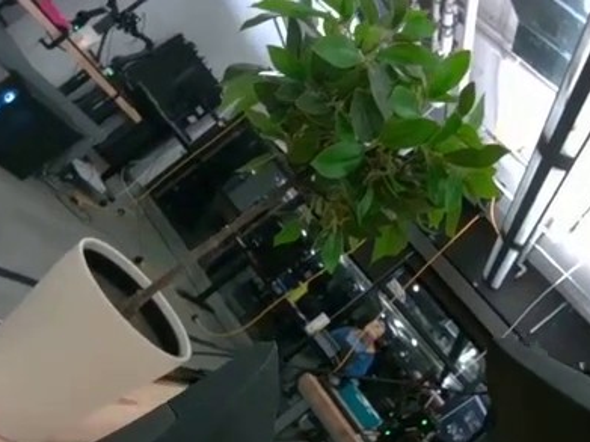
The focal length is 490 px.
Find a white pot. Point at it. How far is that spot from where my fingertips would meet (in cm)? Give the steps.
Where the fingertips would meet: at (380, 362), depth ≈ 11.0 cm
White pot: at (64, 356), depth ≈ 36.6 cm
Ahead = object depth − fingertip depth = 36.6 − 11.0 = 25.6 cm
Right of the fingertips ≈ -21.4 cm
Down from the fingertips ≈ 4.1 cm
Distance = √(ahead² + right² + down²) = √(25.6² + (-21.4)² + 4.1²) = 33.6 cm
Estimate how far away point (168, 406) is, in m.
0.074
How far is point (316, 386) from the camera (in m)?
2.235
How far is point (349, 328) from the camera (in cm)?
445.7
